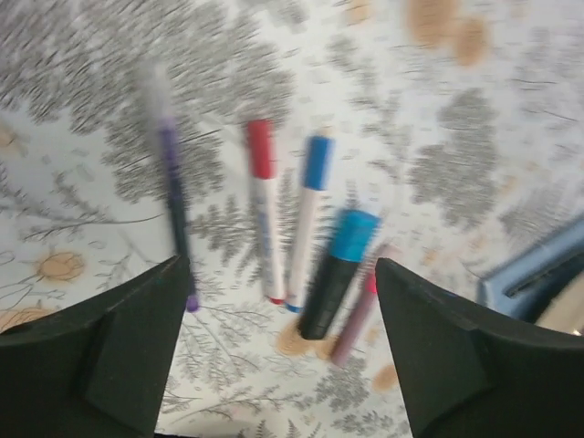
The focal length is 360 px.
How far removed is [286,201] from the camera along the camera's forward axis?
223 mm

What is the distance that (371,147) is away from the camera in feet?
0.765

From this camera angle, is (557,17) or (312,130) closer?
(312,130)

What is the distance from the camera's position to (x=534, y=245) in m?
0.380

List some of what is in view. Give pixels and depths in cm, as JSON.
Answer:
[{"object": "white pen", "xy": [301, 251], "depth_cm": 23.4}, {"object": "red cap", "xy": [260, 149], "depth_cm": 19.3}, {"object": "dark-blue pen", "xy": [174, 210], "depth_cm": 19.4}, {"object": "light-blue cap", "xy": [355, 234], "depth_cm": 24.0}, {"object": "black marker", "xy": [328, 296], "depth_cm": 25.7}, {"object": "blue cap", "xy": [317, 163], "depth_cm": 21.2}]

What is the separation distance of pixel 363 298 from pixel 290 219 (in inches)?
4.17

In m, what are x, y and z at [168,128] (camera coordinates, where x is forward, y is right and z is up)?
(0.176, -0.057, 0.046)

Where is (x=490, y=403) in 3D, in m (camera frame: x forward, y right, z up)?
(0.068, 0.040, -0.035)

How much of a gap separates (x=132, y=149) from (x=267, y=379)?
0.208 m

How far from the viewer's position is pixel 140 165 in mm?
178

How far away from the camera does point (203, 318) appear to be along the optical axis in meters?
0.235

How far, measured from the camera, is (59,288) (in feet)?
0.612

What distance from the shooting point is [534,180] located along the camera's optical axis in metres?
0.329

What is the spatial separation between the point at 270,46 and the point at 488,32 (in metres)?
0.156

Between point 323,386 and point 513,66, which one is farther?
point 323,386

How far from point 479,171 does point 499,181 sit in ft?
0.106

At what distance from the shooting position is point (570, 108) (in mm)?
306

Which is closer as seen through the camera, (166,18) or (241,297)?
(166,18)
